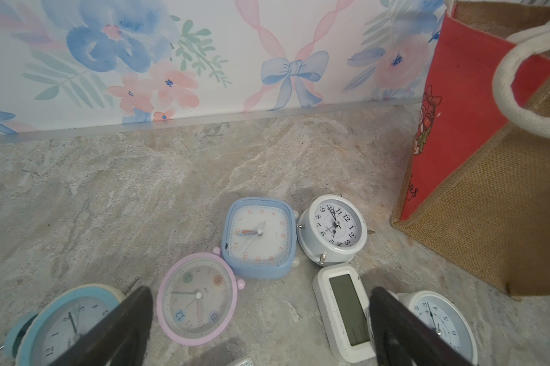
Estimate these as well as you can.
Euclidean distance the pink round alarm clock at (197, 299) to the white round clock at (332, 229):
7.2 inches.
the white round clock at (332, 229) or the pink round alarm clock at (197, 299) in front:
The pink round alarm clock.
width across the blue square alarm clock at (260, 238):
3.5 inches.
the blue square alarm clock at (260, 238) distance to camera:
11.1 inches.
